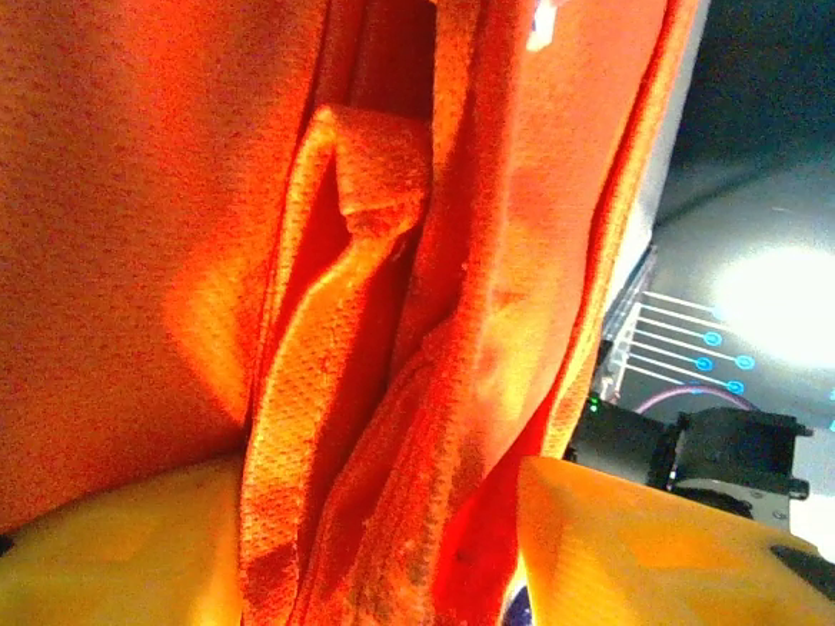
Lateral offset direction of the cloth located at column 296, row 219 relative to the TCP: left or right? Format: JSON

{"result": "left"}

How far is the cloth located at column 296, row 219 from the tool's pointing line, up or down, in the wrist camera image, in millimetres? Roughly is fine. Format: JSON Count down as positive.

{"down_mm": -47}

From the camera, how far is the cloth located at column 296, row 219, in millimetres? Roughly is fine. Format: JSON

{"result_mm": 74}

